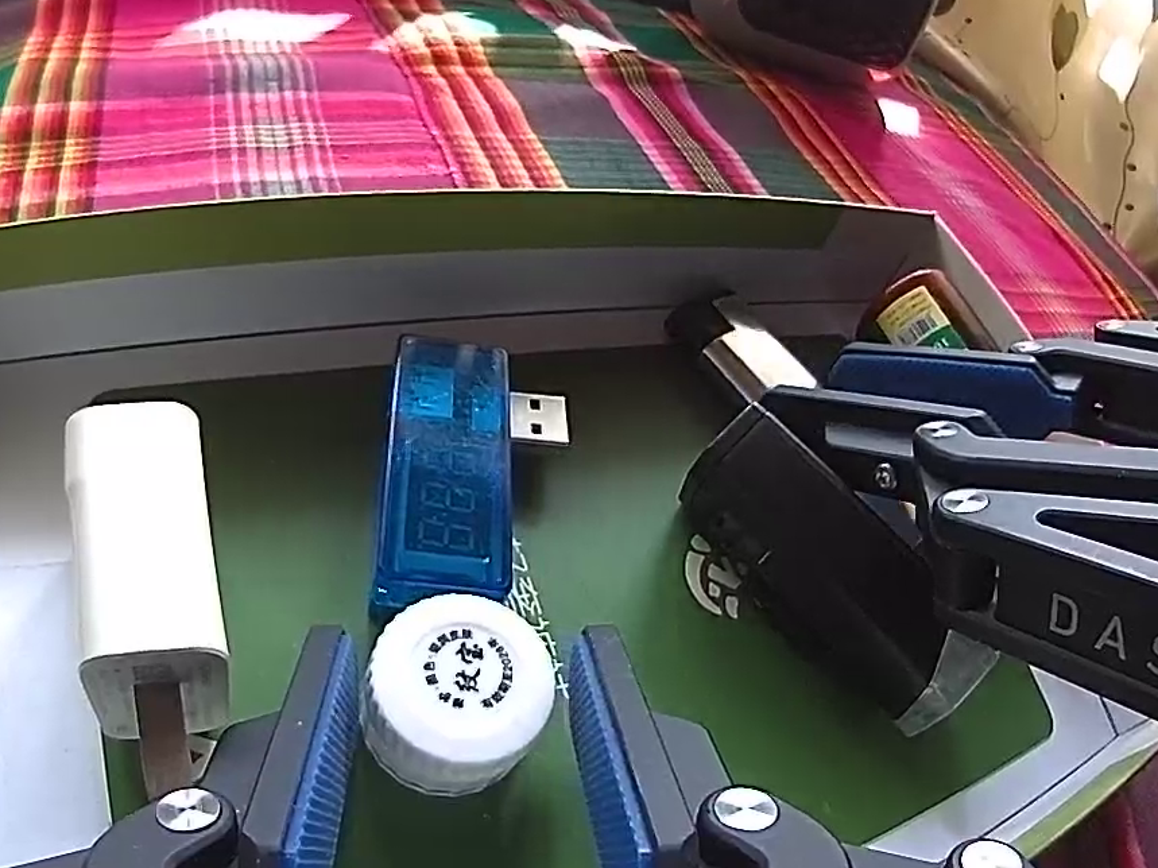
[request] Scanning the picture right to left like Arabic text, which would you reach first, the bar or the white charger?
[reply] The bar
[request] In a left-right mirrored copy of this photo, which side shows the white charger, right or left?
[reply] Right
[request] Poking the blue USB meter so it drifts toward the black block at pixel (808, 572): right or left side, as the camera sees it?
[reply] Left
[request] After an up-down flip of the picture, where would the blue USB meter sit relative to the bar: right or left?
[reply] Left
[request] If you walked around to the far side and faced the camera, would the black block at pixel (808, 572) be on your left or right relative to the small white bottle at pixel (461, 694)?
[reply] Left
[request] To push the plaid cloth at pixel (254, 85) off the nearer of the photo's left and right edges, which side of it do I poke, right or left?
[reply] Right
